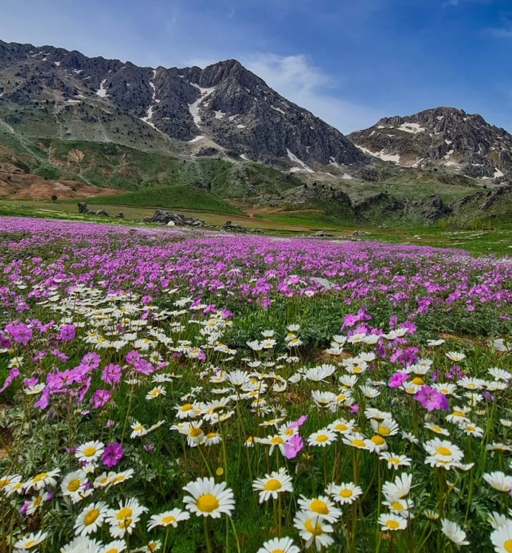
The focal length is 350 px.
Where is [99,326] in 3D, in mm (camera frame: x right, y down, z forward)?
(-2012, 649, 4456)

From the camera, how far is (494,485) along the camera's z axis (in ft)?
5.01

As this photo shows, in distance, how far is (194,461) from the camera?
2.72 m

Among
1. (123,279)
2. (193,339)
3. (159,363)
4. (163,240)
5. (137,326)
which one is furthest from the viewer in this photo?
(163,240)

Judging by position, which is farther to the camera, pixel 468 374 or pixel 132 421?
pixel 468 374

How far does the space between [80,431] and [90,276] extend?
6055mm

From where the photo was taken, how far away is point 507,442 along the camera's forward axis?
2692mm

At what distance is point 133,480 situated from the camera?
7.58ft

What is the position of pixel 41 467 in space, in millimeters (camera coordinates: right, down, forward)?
(-1569, 1394, 2527)

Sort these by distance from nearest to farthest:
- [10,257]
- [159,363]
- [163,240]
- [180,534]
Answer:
1. [180,534]
2. [159,363]
3. [10,257]
4. [163,240]

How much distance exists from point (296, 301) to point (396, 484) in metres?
5.95

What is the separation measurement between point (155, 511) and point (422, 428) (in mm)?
1989

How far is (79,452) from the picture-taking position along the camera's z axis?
213cm

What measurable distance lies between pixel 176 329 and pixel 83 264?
6.20 metres

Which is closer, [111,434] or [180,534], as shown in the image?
[180,534]

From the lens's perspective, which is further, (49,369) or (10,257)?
(10,257)

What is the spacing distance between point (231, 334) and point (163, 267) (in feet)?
15.4

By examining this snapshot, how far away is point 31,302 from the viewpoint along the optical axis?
22.7 feet

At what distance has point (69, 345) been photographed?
4665 mm

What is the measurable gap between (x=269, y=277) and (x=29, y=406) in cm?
677

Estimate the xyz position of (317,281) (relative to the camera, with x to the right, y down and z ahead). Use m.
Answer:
(1.68, 0.15, 9.47)

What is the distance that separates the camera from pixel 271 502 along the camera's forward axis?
2.25 m

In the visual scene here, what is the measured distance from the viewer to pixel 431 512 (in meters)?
1.73
